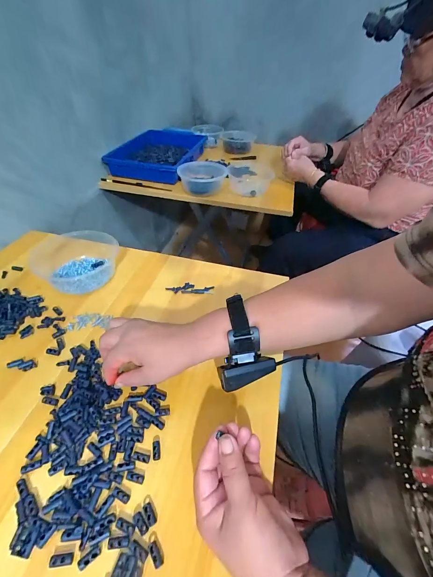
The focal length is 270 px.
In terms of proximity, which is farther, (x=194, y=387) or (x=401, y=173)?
(x=401, y=173)

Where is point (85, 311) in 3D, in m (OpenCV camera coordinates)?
(-0.214, 0.038, 0.437)

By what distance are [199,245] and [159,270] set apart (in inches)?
34.32

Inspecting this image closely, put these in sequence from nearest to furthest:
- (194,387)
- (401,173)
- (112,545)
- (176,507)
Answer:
(112,545) → (176,507) → (194,387) → (401,173)

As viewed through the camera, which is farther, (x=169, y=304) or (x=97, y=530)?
(x=169, y=304)

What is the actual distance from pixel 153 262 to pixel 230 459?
0.39 metres

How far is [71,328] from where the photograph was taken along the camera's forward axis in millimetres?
409

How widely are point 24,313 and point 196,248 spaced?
1003 mm

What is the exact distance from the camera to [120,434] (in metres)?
0.30

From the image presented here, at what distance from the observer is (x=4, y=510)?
0.26 m

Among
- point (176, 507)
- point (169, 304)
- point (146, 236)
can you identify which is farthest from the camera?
point (146, 236)

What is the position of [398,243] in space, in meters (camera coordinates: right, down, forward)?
(0.168, -0.041, 0.246)

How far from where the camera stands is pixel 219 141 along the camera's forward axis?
100.6cm

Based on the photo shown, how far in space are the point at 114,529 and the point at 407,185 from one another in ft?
2.66

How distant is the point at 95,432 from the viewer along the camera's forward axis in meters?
0.30

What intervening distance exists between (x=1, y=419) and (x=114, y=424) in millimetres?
133

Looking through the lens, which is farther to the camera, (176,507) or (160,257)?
(160,257)

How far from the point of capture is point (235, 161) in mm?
955

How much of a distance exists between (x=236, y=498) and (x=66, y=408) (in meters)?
0.22

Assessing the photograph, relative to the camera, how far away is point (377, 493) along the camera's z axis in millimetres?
216

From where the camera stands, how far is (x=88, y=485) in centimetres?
26.9

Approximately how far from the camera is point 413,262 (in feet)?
0.74

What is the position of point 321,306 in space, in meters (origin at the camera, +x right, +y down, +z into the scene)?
(0.115, 0.020, 0.291)
